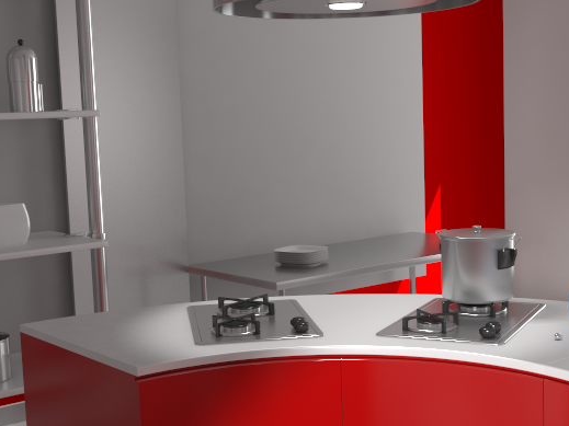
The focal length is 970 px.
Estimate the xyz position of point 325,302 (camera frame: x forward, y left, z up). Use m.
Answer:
(2.65, -0.11, -0.25)

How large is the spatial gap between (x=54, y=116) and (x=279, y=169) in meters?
1.64

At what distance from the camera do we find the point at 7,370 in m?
3.73

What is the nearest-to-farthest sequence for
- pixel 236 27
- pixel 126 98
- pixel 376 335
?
pixel 376 335, pixel 126 98, pixel 236 27

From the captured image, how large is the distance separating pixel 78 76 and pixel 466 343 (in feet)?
8.63

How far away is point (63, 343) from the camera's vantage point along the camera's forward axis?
2320mm

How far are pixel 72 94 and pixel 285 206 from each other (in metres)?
1.35

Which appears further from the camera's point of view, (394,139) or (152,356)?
(394,139)

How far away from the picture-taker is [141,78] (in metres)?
4.44

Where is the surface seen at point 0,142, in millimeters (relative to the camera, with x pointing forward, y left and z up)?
(4124, 1199, 296)

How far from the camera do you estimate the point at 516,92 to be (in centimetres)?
649

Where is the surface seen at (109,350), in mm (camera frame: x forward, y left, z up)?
(2193, 395, -312)

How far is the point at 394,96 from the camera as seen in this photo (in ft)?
18.1

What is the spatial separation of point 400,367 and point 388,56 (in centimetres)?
358

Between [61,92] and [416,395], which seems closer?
[416,395]

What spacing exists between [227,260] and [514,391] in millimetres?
2901

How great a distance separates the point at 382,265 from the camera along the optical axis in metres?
4.49

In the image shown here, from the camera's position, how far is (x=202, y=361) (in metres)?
2.12

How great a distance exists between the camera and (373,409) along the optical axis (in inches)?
85.1

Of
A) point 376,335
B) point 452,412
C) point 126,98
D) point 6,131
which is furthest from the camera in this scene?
point 126,98

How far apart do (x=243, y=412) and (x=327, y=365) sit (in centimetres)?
21

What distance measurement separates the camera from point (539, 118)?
636cm

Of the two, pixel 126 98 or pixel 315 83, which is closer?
pixel 126 98
